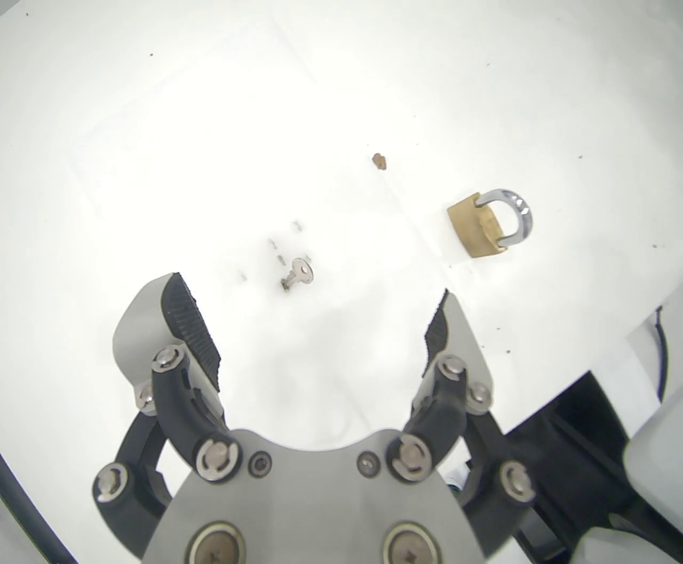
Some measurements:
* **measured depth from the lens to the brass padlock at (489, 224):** 16.9 centimeters
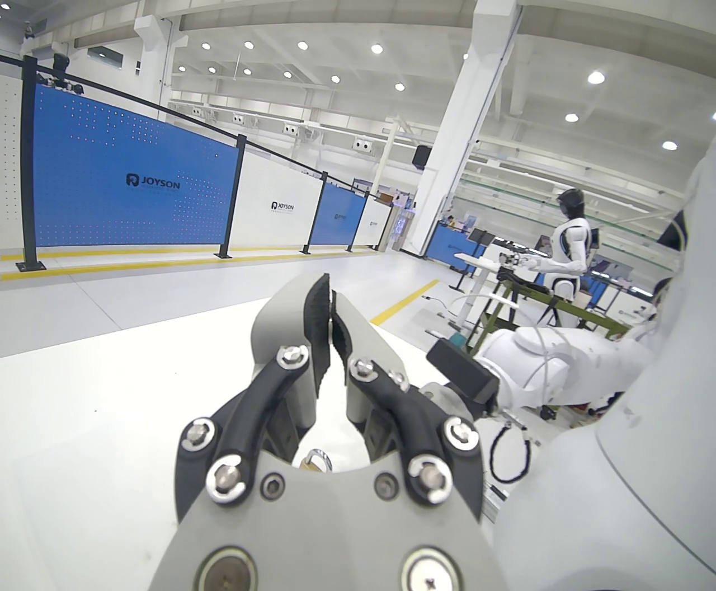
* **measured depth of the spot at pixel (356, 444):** 42.2 centimeters
